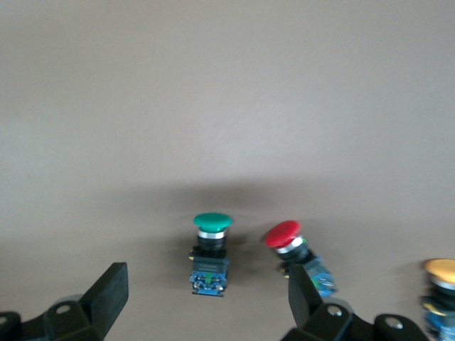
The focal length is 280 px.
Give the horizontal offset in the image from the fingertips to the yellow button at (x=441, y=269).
right by 23 centimeters
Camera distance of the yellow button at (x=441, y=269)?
27 centimeters
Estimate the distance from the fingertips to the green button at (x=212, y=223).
11 centimeters
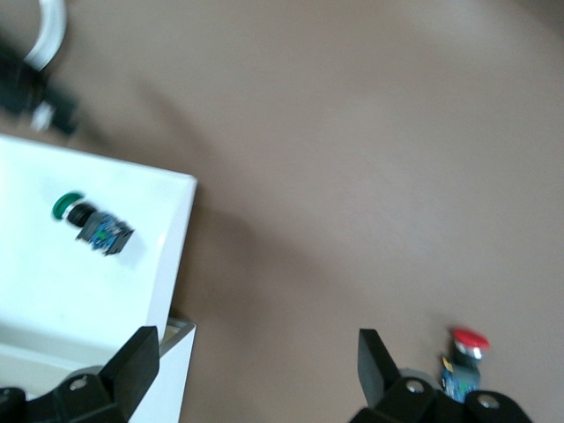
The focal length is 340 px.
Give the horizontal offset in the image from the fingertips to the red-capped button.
right by 23 centimeters
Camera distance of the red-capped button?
39 centimeters
